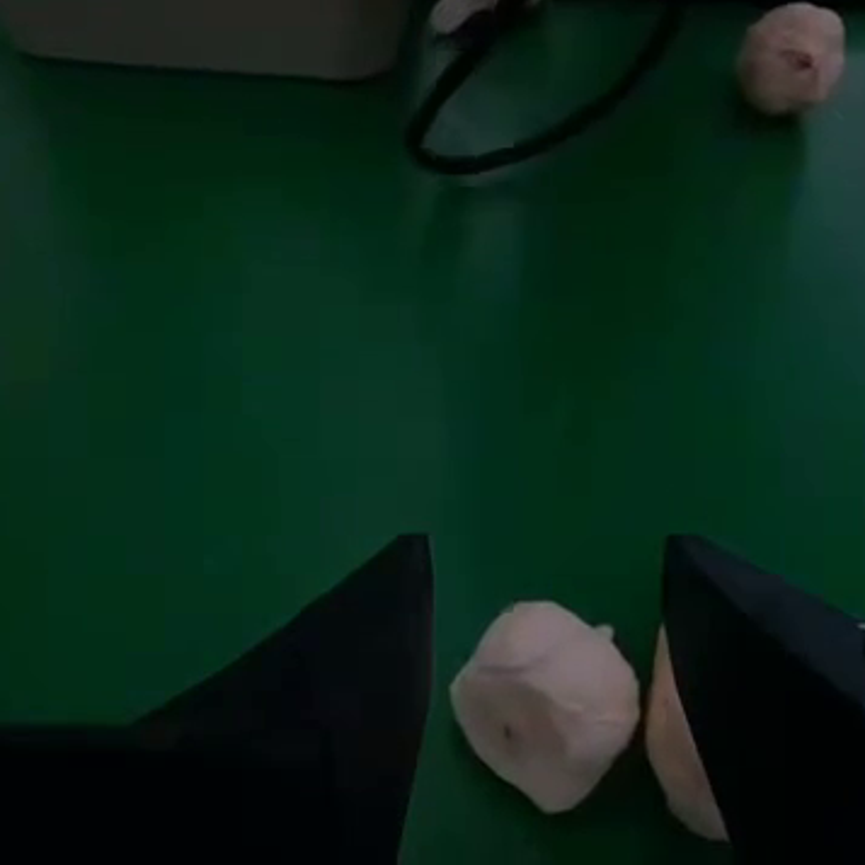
Current distance from fingertips to the garlic bulb?
4.2cm
